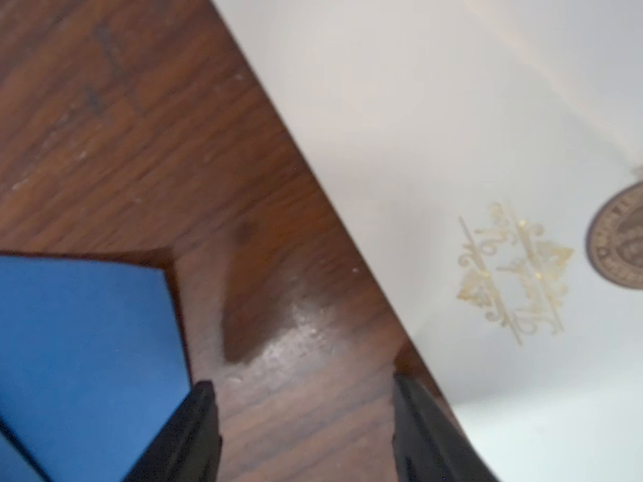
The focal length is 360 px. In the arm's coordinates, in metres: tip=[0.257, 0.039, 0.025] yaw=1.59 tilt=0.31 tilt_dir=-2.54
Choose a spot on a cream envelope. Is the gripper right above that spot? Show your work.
Cream envelope: pixel (540, 98)
Where the gripper would land: (293, 369)
Error right in the picture ≈ 0.052 m
Error up in the picture ≈ 0.072 m
Picture right, in the arm's axes = (cos(yaw), sin(yaw)) = (cos(1.59), sin(1.59)) = (-0.019, 1.000)
Picture up, in the arm's axes = (-sin(yaw), cos(yaw)) = (-1.000, -0.019)
Move = error right × picture right + error up × picture up = 0.052 × (-0.019, 1.000) + 0.072 × (-1.000, -0.019) = (-0.073, 0.051) m
Target = tip + move = (0.257, 0.039) + (-0.073, 0.051) = (0.184, 0.090) m
Length of the move = √((-0.073)² + 0.051²) = 0.089 m
Lined up (within 0.02 m)? 0.089 ≥ 0.02, so no
